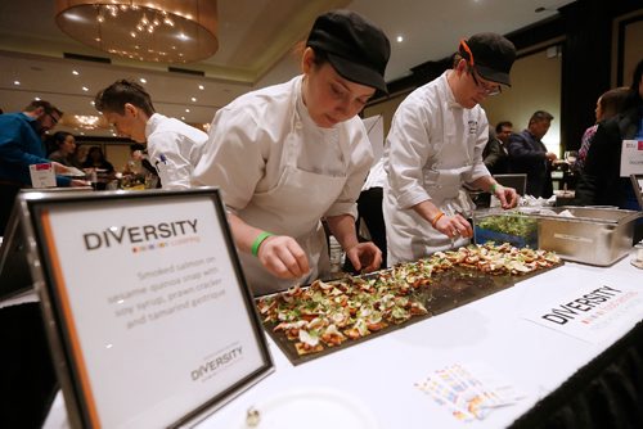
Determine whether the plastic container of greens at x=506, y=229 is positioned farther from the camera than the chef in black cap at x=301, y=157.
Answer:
Yes.
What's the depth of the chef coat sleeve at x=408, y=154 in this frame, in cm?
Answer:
156.7
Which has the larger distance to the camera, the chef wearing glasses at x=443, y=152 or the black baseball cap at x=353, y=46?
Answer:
chef wearing glasses
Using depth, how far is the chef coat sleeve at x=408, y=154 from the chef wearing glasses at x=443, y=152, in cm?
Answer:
18.6
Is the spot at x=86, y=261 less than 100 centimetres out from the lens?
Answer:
Yes.
